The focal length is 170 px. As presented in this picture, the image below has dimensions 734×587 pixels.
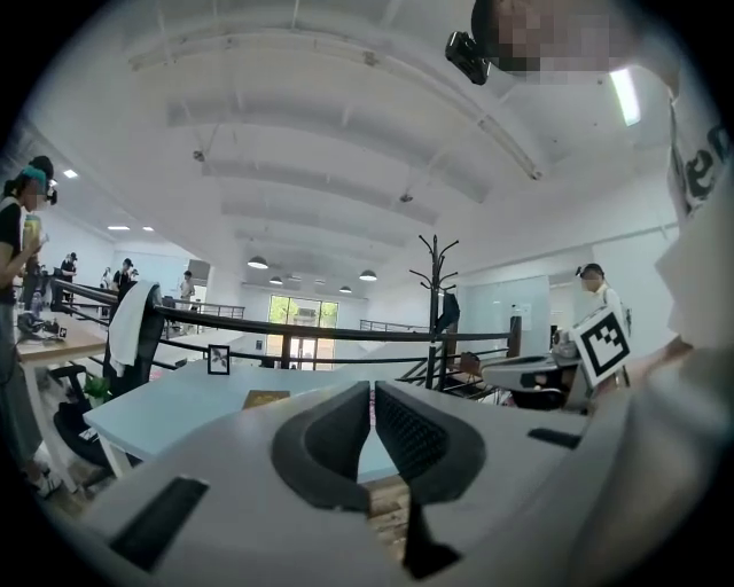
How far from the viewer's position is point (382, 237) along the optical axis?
5.07 metres

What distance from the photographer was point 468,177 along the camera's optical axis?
2509mm

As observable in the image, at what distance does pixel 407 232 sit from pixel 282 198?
3443mm

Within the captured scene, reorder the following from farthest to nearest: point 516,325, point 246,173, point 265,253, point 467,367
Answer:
1. point 265,253
2. point 246,173
3. point 516,325
4. point 467,367

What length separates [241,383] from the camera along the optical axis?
2.115 ft

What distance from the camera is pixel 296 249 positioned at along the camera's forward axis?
223.70 inches

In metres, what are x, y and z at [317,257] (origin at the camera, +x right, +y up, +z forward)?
(-1.999, 1.397, 6.268)

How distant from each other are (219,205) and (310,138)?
3380mm

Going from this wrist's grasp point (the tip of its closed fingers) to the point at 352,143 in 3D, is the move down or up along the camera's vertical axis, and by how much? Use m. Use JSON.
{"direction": "up", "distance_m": 2.275}

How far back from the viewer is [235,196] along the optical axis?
3.33 meters

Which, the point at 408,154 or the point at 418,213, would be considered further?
the point at 418,213

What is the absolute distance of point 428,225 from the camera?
13.994 feet

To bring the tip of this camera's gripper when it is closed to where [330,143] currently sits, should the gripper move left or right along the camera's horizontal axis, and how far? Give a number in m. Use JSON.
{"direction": "left", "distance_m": 0.652}

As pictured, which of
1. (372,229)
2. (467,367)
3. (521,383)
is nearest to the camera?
(521,383)

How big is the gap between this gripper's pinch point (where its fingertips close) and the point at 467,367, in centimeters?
160.5

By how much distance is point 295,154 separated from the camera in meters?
2.45

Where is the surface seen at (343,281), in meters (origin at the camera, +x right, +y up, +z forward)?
(-1.146, 0.554, 7.343)

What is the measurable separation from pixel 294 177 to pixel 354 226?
6.845 ft

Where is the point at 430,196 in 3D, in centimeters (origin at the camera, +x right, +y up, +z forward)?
(129.9, 210.3, 330.0)

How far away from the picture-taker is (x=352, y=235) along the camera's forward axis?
4931 millimetres

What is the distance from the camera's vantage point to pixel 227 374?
68.8cm

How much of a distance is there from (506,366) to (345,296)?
729.4cm

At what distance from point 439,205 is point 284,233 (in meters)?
4.47

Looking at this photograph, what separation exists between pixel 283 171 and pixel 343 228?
221.1 centimetres

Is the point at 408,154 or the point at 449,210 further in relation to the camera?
the point at 449,210

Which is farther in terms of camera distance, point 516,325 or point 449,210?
point 449,210

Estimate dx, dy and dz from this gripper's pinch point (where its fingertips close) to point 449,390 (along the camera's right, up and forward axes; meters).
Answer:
(0.794, -0.927, 1.422)
